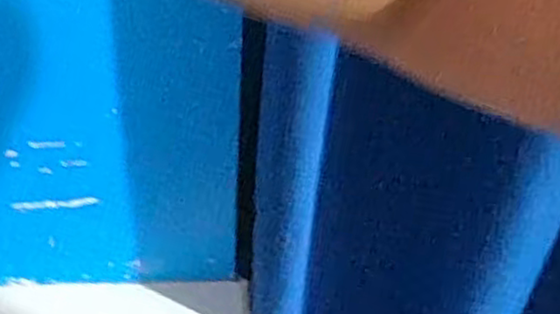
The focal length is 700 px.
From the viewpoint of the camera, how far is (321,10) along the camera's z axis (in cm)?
27.5

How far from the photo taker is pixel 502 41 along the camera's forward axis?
0.287 meters

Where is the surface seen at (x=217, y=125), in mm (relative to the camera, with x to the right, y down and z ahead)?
(-51, -26, 566)

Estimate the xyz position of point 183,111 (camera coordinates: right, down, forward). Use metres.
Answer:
(-0.077, -0.037, 0.554)

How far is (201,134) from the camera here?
0.573 metres

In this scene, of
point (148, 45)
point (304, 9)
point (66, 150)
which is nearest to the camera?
point (304, 9)

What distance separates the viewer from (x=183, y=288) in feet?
2.282

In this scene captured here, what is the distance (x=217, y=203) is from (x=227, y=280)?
10.7cm

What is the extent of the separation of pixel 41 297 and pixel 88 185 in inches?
5.90

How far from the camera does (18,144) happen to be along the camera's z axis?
0.565m

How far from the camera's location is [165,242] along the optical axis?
65.8cm

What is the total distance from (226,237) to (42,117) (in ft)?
0.691

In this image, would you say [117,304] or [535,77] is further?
[117,304]

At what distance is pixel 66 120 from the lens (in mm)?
554

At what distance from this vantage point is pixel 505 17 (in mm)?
282

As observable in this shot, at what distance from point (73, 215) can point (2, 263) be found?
0.330 ft

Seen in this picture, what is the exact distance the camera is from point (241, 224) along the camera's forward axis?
0.667 meters

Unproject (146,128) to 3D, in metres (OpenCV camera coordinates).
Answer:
(-0.110, -0.023, 0.566)

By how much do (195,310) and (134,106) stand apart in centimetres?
23.2

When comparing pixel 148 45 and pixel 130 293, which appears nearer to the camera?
pixel 148 45

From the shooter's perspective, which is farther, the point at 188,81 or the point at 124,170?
the point at 124,170

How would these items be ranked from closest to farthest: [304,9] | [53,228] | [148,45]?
[304,9] → [148,45] → [53,228]
